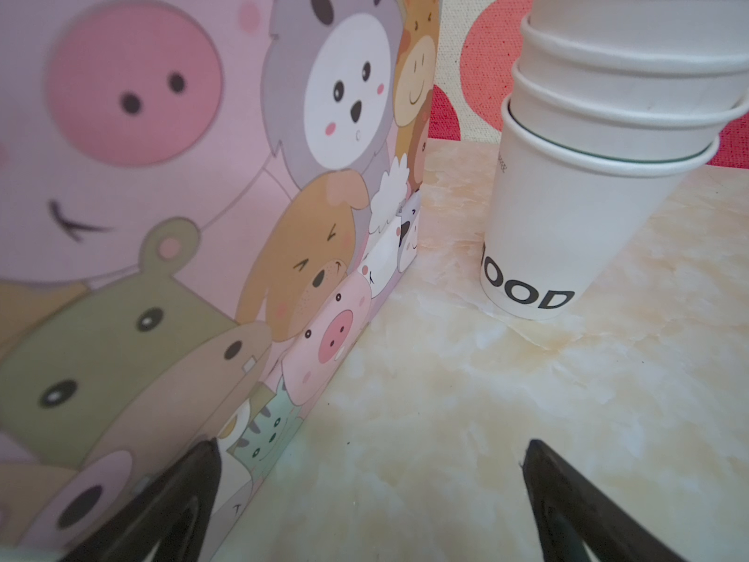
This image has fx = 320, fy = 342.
Say whether the top cup located at column 709, row 28 appears up or down from the white paper cup located at column 599, row 131 in the image.
Up.
Which horizontal way, in image terms, does the lettered paper cup located at column 631, row 80 need to be moved to align with the gripper?
Left.
Is 0.09 meters of forward travel too little to carry the fingertips to the point where they line up with the white paper cup located at column 599, row 131?
No.
Relative to the gripper, is the top cup located at column 709, row 28 on the right or the left in this photo?
Right.
Based on the image, should the gripper go left or right to retreat from the white paper cup located at column 599, row 131?
Left.
